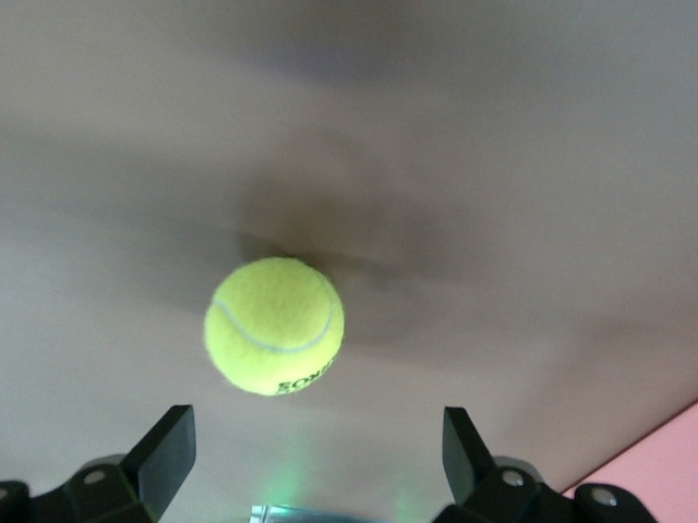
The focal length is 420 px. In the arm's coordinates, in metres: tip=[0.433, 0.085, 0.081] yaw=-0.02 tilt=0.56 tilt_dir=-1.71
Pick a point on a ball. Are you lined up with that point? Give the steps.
Ball: pixel (275, 326)
Going straight down, the gripper lands at: (333, 337)
Offset right in the picture ≈ -0.024 m
Offset up in the picture ≈ 0.015 m
Picture right, in the arm's axes = (cos(yaw), sin(yaw)) = (cos(-0.02), sin(-0.02)) = (1.000, -0.020)
Picture up, in the arm's axes = (-sin(yaw), cos(yaw)) = (0.020, 1.000)
Move = offset right × picture right + offset up × picture up = -0.024 × (1.000, -0.020) + 0.015 × (0.020, 1.000) = (-0.024, 0.015) m
Target = tip + move = (0.433, 0.085) + (-0.024, 0.015) = (0.409, 0.100) m
Length of the move = √((-0.024)² + 0.015²) = 0.028 m
Lined up (within 0.02 m)? 0.028 ≥ 0.02, so no
